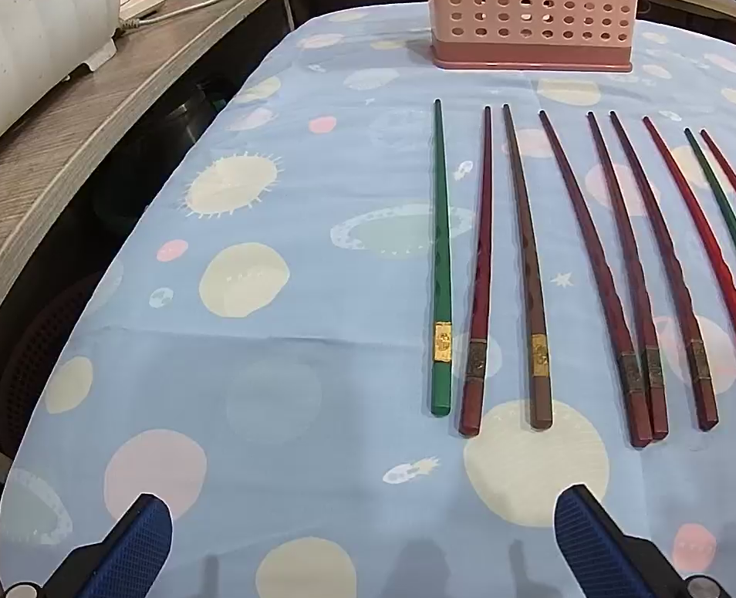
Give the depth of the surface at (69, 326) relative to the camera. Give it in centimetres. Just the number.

51.2

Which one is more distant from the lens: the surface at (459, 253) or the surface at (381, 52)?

surface at (381, 52)

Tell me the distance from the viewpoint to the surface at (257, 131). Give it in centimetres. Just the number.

33.3

